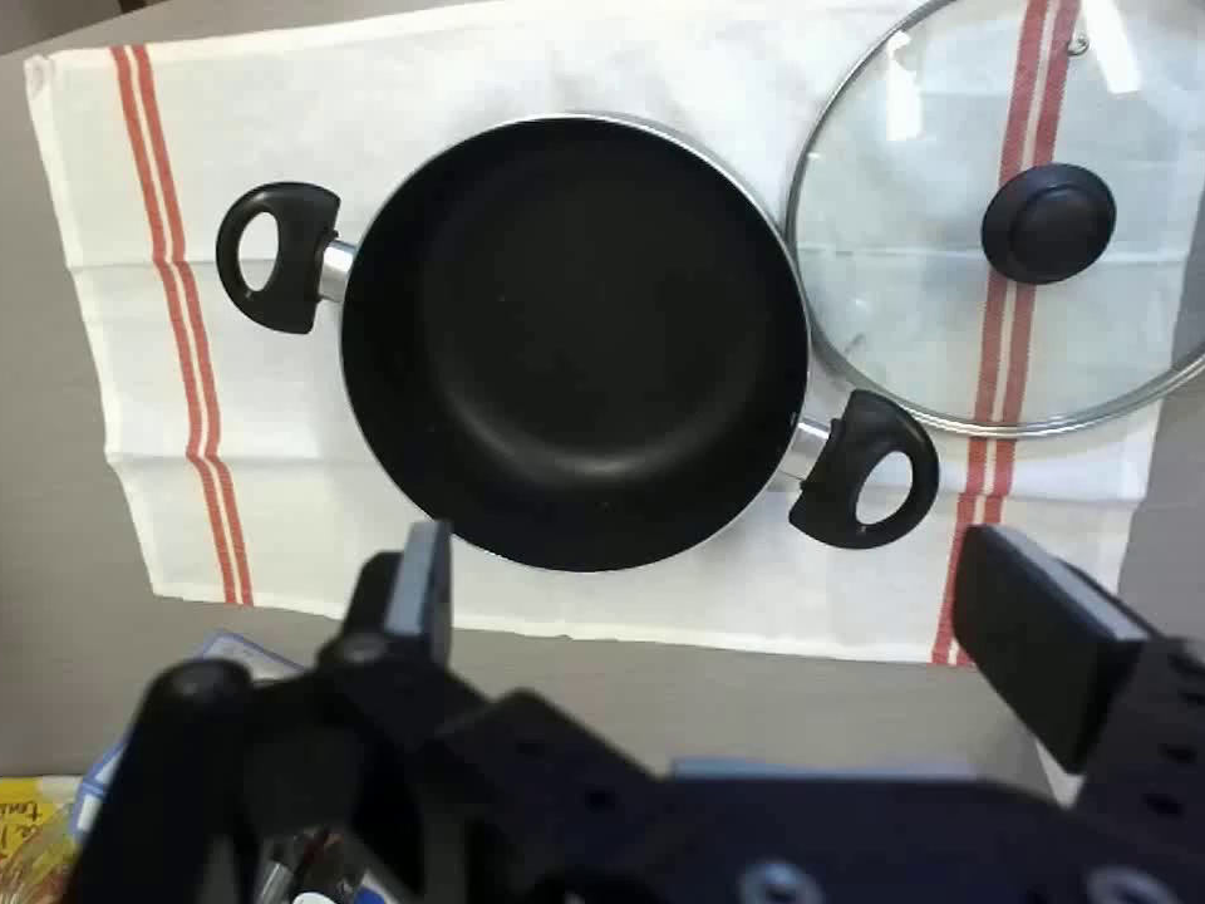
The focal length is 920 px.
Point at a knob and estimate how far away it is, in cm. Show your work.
Pixel: (1048, 222)
Edges: (1033, 167), (1063, 280)
Size in the image = √((1063 − 1033)² + (280 − 167)²) = 117 px
Actual size ≈ 5.7 cm
Distance from the camera = focal length × actual size ÷ size in the image = 920 × 5.7 ÷ 117 = 44.8 cm
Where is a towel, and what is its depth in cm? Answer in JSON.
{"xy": [305, 432], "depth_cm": 65.3}
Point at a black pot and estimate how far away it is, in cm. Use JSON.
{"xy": [589, 339], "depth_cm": 57.9}
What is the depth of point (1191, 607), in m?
0.565
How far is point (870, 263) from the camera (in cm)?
52.5
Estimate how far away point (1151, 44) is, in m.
0.451
